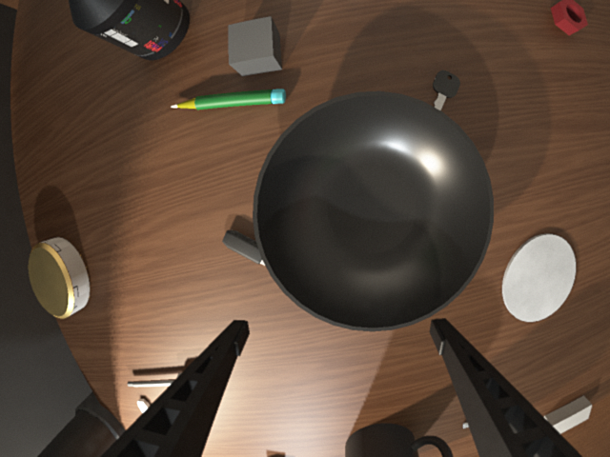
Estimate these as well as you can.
Prompt: Can you see whether the point at 337,426 or the bottle at pixel 134,24 is farther from the camera?
Response: the point at 337,426

Prompt: Quick sanity check: the can at pixel 59,277 more than 10 cm out from the camera?
Response: yes

Prompt: distance from camera to the plug at pixel 242,246?
Response: 25 cm

Prompt: Where along the depth axis is the point at 424,290, counting from the camera?
Response: 22 cm

Prompt: Length of the straight line joining the plug at pixel 242,246 and the coaster at pixel 538,277?
Response: 26 cm

Prompt: I need the actual distance from the bowl at pixel 373,211 to the can at pixel 59,277, not the on-screen one.
Response: 31 cm

